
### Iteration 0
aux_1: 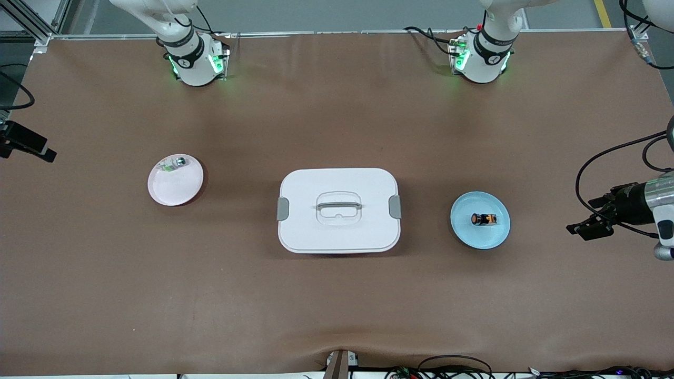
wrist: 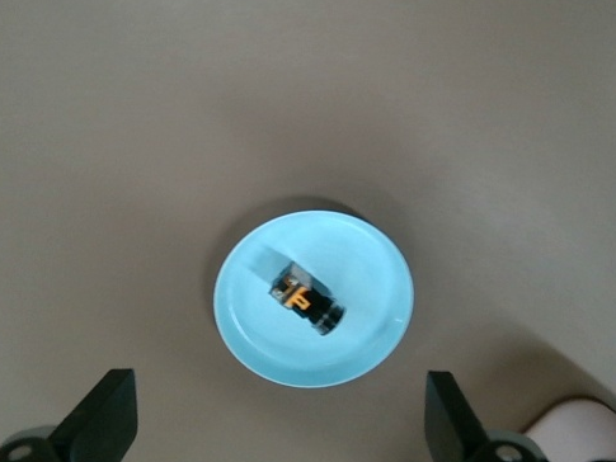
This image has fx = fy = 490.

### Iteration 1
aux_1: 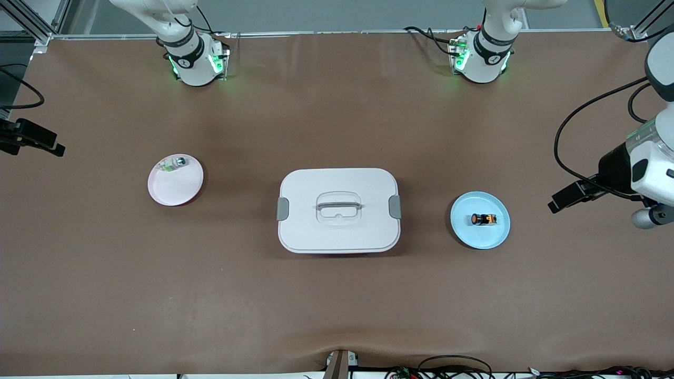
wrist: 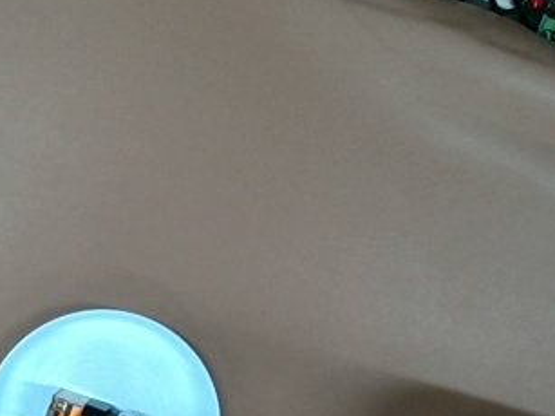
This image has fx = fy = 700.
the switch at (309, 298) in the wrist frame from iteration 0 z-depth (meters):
0.442
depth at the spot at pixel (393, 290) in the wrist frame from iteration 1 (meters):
0.600
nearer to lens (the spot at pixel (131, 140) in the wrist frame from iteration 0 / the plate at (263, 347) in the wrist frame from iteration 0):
spot at pixel (131, 140) in the wrist frame from iteration 0
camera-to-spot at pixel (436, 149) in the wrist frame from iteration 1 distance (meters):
0.615
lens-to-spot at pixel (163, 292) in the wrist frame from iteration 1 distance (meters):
0.555
